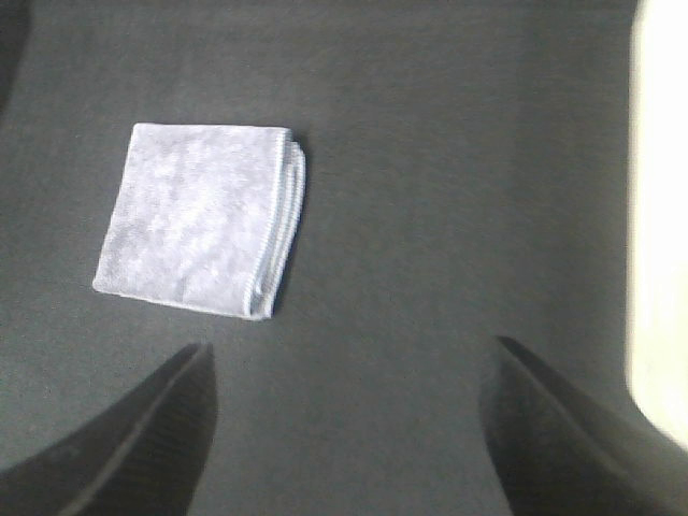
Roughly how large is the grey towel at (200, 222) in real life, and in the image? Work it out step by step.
Real size ≈ 16.0 cm
Endpoints: (184, 308), (220, 126)
Apparent size = √((220 − 184)² + (308 − 126)²) = 186 px
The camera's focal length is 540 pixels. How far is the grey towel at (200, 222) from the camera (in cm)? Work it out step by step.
Depth = focal length × real size ÷ apparent size = 540 × 16.0 ÷ 186 = 46.5 cm
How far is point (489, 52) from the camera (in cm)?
44.0
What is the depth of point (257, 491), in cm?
41.3
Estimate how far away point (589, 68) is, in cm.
41.6
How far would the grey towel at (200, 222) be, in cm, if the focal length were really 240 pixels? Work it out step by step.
Depth = focal length × real size ÷ apparent size = 240 × 16.0 ÷ 186 = 20.6 cm
